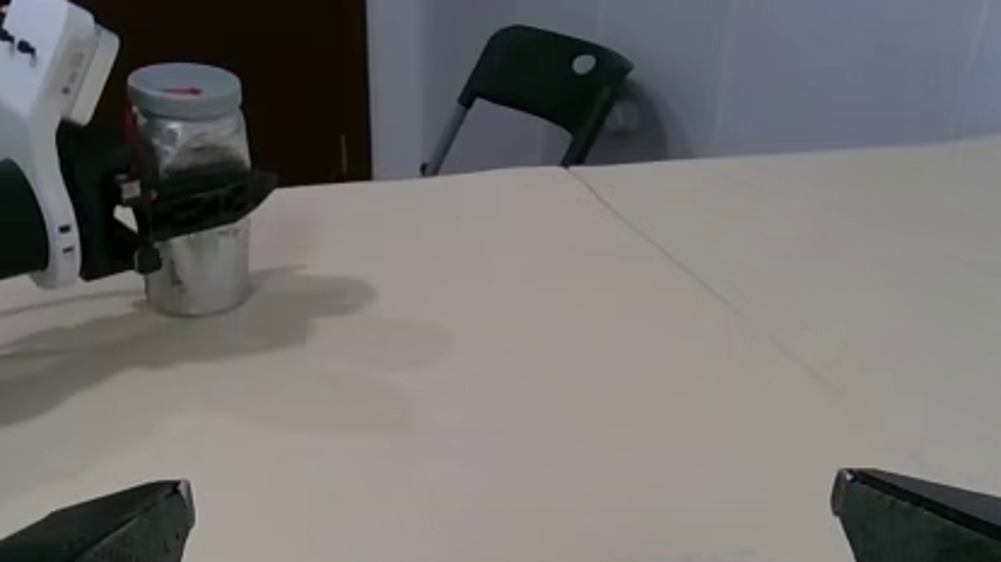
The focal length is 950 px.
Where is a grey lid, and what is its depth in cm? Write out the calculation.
Location: (162, 90)
Edge pixels: (129, 91), (239, 91)
Span in the image = 239 - 129 = 110 px
Actual span: about 4.9 cm
Distance = focal length * actual span / span in the image = 950 * 4.9 / 110 = 42.3 cm
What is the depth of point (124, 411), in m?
0.41
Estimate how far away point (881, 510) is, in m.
0.09
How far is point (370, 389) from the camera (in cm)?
43.3
